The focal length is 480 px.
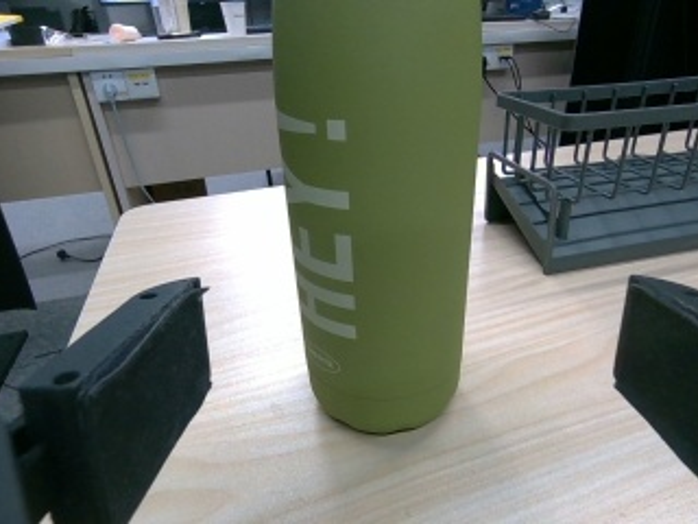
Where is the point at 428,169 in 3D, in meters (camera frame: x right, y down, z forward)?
(0.025, -0.029, 0.148)

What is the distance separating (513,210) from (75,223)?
2.242 meters

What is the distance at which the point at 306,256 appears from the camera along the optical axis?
0.560 ft

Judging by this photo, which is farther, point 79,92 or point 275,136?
point 275,136

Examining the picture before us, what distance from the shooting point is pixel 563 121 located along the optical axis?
274mm

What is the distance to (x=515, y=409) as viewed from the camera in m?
0.210

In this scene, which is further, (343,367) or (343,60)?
(343,367)

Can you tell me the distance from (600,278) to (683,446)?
25.3 cm

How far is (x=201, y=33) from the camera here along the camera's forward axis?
156.5 cm

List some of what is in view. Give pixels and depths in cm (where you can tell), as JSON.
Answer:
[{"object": "basket", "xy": [653, 164]}, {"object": "green bottle", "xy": [382, 206], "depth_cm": 15.0}]

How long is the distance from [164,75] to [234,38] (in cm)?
23.5

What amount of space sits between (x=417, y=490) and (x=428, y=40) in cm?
15.7

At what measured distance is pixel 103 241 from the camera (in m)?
1.994

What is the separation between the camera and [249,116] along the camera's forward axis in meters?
1.545

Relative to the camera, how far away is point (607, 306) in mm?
275

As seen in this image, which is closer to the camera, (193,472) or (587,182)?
(193,472)

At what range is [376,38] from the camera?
0.128 m

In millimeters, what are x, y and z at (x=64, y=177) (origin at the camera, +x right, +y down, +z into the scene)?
(-868, -257, 1489)
